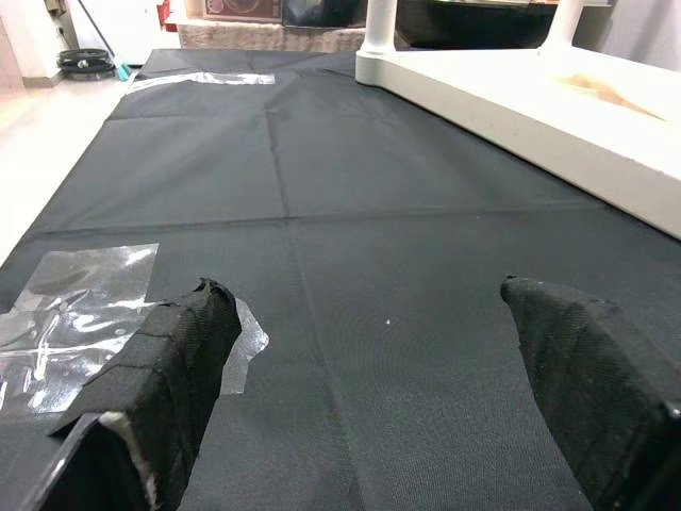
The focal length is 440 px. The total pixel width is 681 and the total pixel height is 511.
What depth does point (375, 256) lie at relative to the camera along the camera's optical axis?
0.246m

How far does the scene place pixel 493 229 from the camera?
28.1 cm

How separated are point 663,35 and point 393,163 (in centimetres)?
68.8

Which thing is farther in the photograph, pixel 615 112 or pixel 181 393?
pixel 615 112

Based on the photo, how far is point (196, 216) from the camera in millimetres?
267

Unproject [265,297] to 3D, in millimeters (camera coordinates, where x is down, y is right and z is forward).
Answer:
(19, -38, 210)

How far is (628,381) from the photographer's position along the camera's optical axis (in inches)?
2.52

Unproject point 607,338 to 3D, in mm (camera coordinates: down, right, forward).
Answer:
(13, 43, 70)

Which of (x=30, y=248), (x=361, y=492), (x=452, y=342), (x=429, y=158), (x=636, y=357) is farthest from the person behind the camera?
(x=429, y=158)

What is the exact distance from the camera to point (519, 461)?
149 millimetres

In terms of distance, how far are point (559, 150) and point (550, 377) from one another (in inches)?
12.75

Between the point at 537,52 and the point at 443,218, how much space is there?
526 millimetres

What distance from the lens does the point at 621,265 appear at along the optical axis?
258 millimetres

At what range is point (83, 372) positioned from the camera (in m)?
0.170

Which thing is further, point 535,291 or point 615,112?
point 615,112

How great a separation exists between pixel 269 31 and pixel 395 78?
2.065 ft

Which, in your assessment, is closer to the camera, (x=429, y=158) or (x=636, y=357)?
(x=636, y=357)

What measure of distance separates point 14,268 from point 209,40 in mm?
958

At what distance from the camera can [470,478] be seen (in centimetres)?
14.3

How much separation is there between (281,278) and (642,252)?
224 millimetres

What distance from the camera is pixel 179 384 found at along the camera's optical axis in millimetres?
72

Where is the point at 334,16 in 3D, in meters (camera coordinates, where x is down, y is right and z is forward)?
(-0.589, -0.025, 1.051)

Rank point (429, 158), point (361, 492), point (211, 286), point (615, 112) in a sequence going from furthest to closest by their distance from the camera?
1. point (615, 112)
2. point (429, 158)
3. point (361, 492)
4. point (211, 286)
